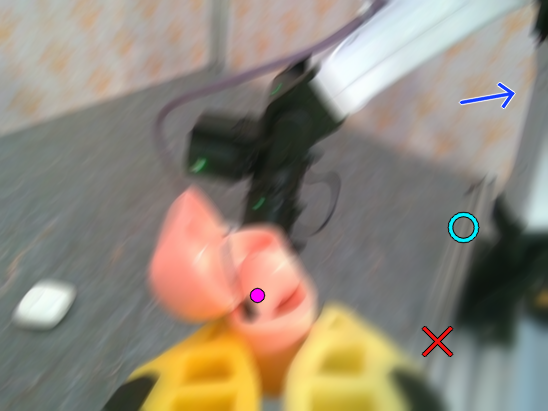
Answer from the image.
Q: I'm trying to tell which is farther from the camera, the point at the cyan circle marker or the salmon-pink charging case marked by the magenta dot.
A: the point at the cyan circle marker
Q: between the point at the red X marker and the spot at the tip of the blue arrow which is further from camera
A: the spot at the tip of the blue arrow
